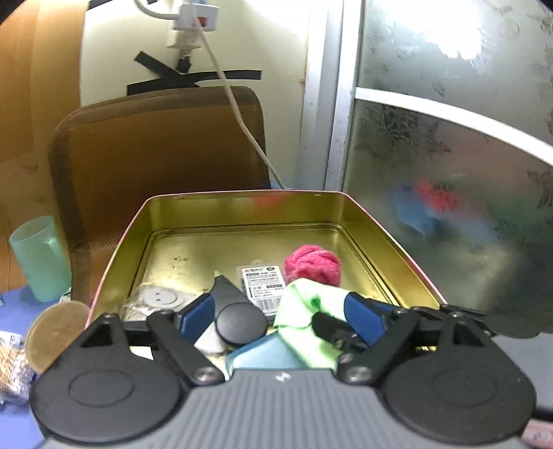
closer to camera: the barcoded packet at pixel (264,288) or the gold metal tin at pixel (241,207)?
barcoded packet
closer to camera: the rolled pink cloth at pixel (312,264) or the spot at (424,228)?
rolled pink cloth at pixel (312,264)
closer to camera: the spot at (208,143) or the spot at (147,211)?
spot at (147,211)
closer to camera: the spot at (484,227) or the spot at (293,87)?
spot at (484,227)
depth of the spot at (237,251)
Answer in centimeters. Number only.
35.5
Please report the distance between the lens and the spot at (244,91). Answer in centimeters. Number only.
38.3
